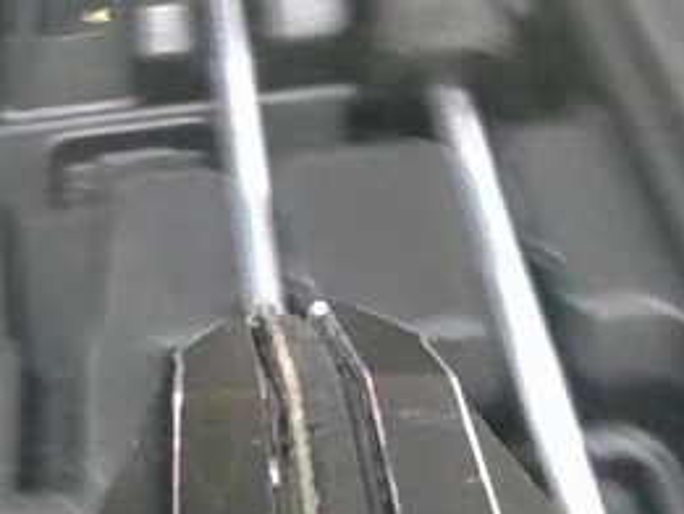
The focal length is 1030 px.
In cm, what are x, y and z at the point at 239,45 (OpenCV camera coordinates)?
(-1.4, -2.9, 14.2)

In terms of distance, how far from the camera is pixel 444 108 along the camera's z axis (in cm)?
13.2

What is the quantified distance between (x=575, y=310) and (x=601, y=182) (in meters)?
0.017

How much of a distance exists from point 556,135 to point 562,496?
45 mm

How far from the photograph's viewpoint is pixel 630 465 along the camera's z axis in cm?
11.0

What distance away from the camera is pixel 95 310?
11.3 centimetres

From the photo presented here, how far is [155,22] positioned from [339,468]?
0.299ft

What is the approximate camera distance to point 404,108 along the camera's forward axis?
0.448ft

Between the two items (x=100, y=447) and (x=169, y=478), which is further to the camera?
(x=100, y=447)

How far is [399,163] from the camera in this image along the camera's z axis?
124mm

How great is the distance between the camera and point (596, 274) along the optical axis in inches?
4.49

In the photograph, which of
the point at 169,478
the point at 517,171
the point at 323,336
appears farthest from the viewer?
the point at 517,171

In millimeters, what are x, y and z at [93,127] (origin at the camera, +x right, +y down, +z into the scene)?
(-35, -18, 143)

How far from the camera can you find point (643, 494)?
10.8cm

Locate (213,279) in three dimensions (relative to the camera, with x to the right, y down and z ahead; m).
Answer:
(-0.015, 0.002, 0.115)

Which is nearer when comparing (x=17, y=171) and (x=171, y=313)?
(x=171, y=313)

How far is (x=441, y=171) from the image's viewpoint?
123 mm

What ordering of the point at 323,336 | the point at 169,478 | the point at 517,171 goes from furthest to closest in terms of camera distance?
the point at 517,171
the point at 323,336
the point at 169,478

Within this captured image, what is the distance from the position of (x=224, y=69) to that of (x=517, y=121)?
1.57 inches

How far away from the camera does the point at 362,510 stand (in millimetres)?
68

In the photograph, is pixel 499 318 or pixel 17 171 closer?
pixel 499 318

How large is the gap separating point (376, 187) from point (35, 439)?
48 mm
